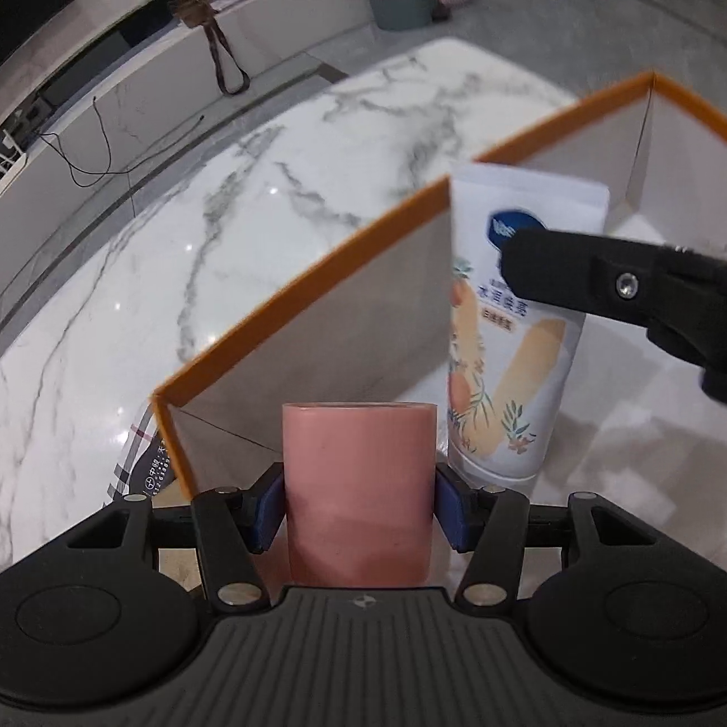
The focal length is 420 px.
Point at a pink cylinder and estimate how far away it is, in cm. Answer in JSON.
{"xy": [358, 492], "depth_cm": 11.8}
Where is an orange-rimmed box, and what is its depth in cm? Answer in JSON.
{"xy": [305, 291], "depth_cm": 14.4}
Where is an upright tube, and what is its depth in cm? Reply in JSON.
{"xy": [516, 358], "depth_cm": 11.3}
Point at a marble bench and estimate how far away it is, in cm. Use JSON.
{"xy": [166, 279], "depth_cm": 32.8}
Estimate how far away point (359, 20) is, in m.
1.166
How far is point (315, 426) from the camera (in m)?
0.121
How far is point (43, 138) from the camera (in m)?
0.987
